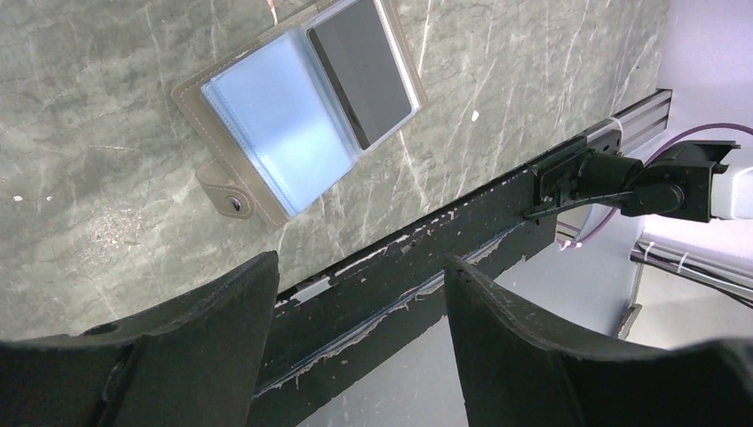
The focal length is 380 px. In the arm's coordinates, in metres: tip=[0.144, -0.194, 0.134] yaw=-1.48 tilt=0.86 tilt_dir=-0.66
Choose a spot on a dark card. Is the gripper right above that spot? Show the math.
Dark card: at (365, 67)
Going straight down, the gripper lands at: (250, 199)
Offset right in the image: about 0.083 m
Offset up in the image: about 0.080 m
Image right, in the arm's axes = (cos(yaw), sin(yaw)) = (cos(-1.48), sin(-1.48)) = (0.091, -0.996)
Image up, in the arm's axes = (-sin(yaw), cos(yaw)) = (0.996, 0.091)
Move = offset right * image right + offset up * image up = 0.083 * (0.091, -0.996) + 0.080 * (0.996, 0.091) = (0.087, -0.075) m
Target = tip + move = (0.144, -0.194) + (0.087, -0.075) = (0.231, -0.269) m
Length of the move = sqrt(0.087^2 + (-0.075)^2) = 0.115 m
Lined up (within 0.02 m)? 0.115 >= 0.02, so no
